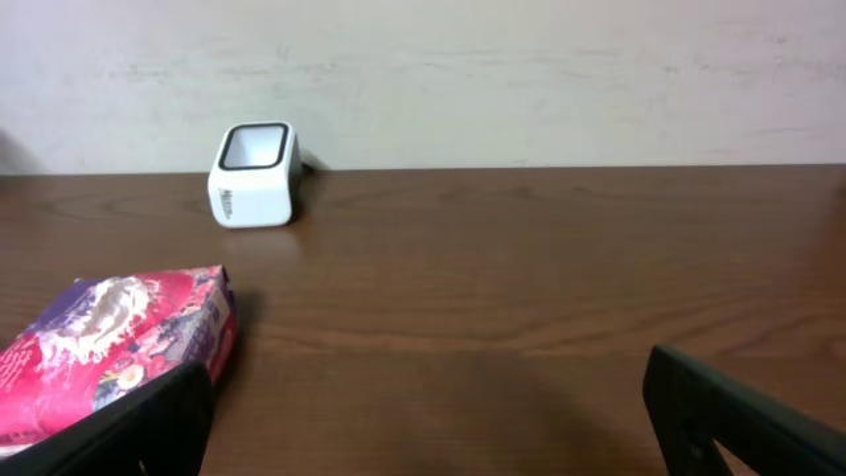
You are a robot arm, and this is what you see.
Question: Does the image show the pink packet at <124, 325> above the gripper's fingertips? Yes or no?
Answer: Yes.

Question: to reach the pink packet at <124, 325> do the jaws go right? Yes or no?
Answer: No.

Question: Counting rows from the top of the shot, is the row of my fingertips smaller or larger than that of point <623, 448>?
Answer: Smaller.

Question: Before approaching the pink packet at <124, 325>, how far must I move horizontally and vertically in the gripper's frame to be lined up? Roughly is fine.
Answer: Left: 18cm / down: 9cm.

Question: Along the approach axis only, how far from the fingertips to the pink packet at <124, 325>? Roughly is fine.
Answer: 14cm.

